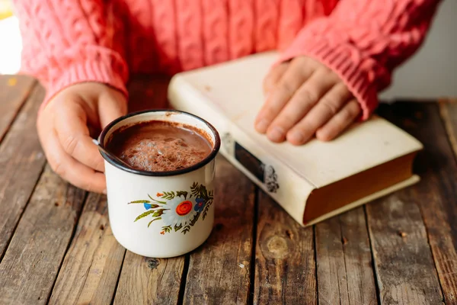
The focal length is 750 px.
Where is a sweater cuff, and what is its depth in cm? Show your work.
Position in the image: (340, 68)
Edge pixels: (295, 40), (378, 101)
Size in pixels = sqrt((378 - 295)**2 + (101 - 40)**2) = 103 px
Actual size ~ 8.7 cm
Depth = focal length * actual size / size in pixels = 750 * 8.7 / 103 = 63.3 cm
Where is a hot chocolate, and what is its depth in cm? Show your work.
Position in the image: (159, 146)
Edge pixels: (107, 144), (211, 148)
Size in pixels = sqrt((211 - 107)**2 + (148 - 144)**2) = 104 px
Actual size ~ 7.2 cm
Depth = focal length * actual size / size in pixels = 750 * 7.2 / 104 = 51.9 cm
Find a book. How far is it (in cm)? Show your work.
Position in the image: (289, 164)
Edge pixels: (170, 84), (398, 189)
Size in pixels = sqrt((398 - 170)**2 + (189 - 84)**2) = 251 px
Actual size ~ 20.1 cm
Depth = focal length * actual size / size in pixels = 750 * 20.1 / 251 = 60.1 cm
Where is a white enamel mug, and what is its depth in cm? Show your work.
Position in the image: (161, 195)
Edge pixels: (158, 256), (163, 110)
Size in pixels = sqrt((163 - 158)**2 + (256 - 110)**2) = 146 px
Actual size ~ 10.0 cm
Depth = focal length * actual size / size in pixels = 750 * 10.0 / 146 = 51.4 cm
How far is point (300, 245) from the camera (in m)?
0.548
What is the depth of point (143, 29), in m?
0.724
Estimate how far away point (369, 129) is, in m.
0.622
